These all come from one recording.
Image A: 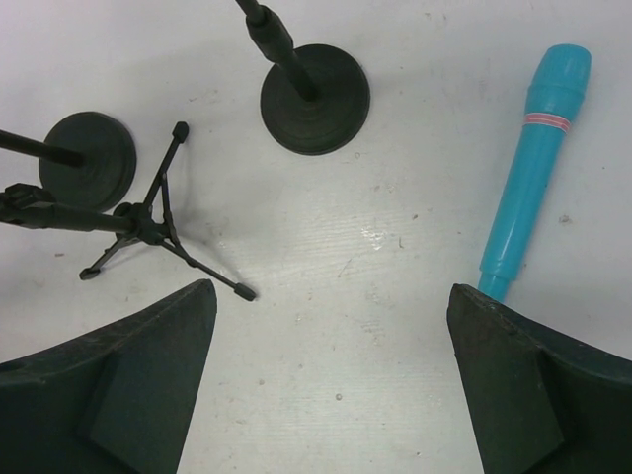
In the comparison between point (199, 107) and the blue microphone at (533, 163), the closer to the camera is the blue microphone at (533, 163).
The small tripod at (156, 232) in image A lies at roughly 405 millimetres from the camera.
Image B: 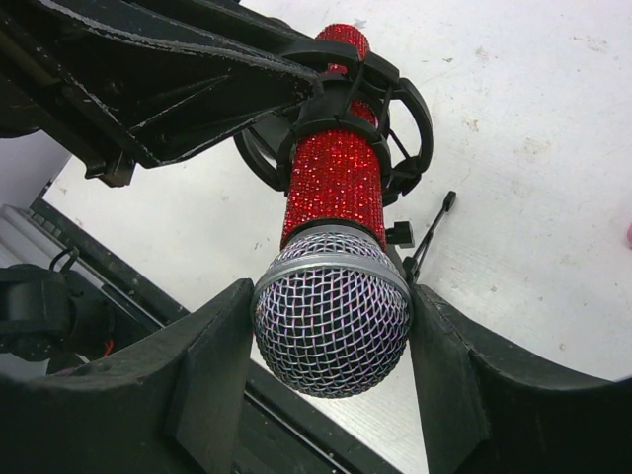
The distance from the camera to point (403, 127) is 500 millimetres.
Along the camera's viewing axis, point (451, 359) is 89 millimetres out.
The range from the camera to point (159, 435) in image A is 105 millimetres.
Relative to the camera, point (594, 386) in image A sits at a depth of 62 millimetres.
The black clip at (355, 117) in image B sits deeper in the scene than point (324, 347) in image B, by 60 millimetres.
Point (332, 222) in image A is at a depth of 419 millimetres.
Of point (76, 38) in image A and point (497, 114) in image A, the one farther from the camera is point (76, 38) in image A.
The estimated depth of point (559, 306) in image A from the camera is 363 millimetres.
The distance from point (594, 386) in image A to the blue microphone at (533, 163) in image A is 327 millimetres.
